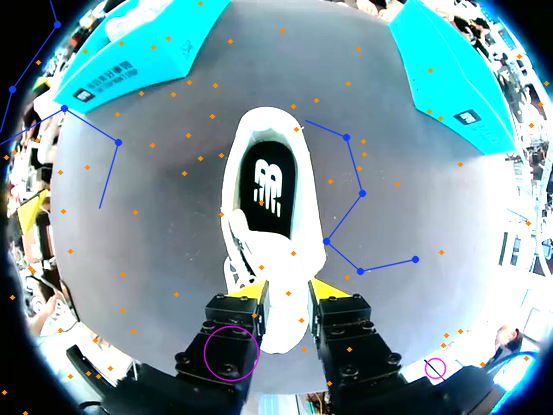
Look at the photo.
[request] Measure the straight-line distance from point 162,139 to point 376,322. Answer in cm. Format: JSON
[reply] {"answer_cm": 47.5}
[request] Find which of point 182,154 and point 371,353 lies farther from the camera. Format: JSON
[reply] {"answer": "point 182,154"}
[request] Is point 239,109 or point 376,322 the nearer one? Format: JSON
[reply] {"answer": "point 239,109"}
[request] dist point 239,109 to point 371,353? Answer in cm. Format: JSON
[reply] {"answer_cm": 27.8}
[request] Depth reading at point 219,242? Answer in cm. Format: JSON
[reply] {"answer_cm": 22.9}
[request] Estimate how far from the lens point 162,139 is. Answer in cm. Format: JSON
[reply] {"answer_cm": 20.8}
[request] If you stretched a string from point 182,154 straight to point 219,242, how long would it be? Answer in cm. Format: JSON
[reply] {"answer_cm": 13.5}
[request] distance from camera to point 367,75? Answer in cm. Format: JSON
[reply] {"answer_cm": 22.8}
